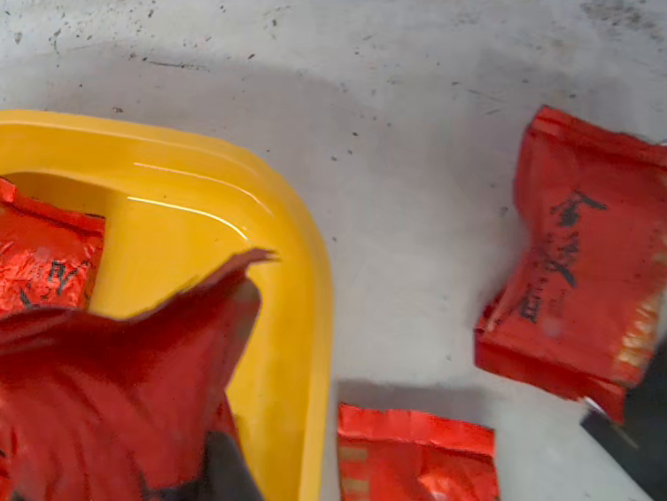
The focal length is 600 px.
is the spot at (554,267) more distant from the lens than the spot at (294,435)
[A] Yes [B] No
[A]
Where along the depth axis is the spot at (267,189), counting from the camera?
[A] 0.422 m [B] 0.206 m [C] 0.049 m [D] 0.101 m
[B]
Please report the distance between the lens and the spot at (409,7).
[A] 0.287 m [B] 0.150 m
[A]
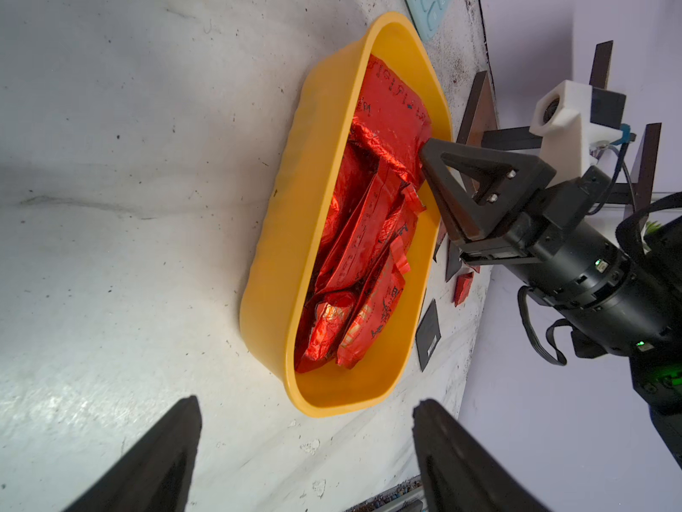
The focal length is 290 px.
is the spot at (390,336) more distant from the lens than the yellow storage box @ (307,177)
[A] Yes [B] No
[A]
Where along the depth axis is the spot at (492,465), counting from the camera?
[A] 0.074 m [B] 0.048 m
[A]
Please report the distance between the lens and the spot at (563,161).
[A] 0.798 m [B] 0.432 m [C] 0.234 m [D] 0.126 m
[C]
